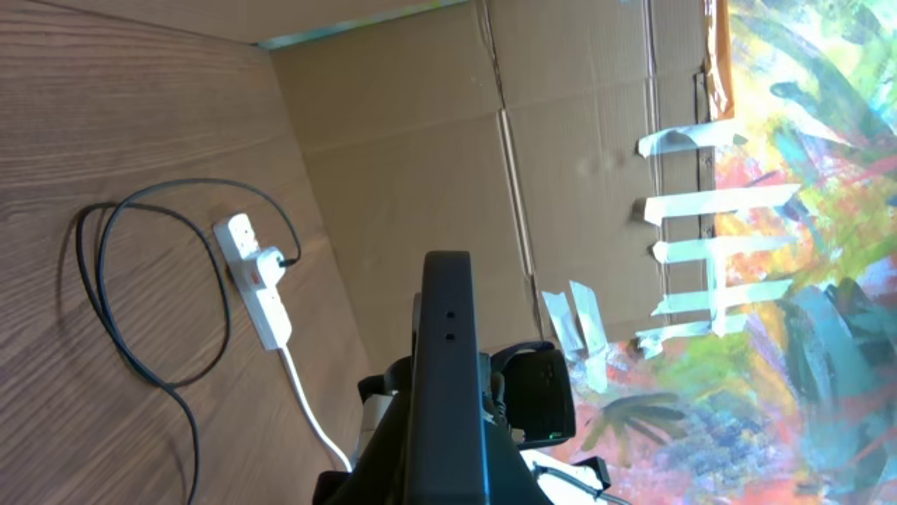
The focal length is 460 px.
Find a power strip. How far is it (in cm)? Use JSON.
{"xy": [244, 254], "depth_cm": 62.8}
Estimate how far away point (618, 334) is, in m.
1.110
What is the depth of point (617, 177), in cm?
97.2
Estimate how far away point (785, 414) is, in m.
1.186
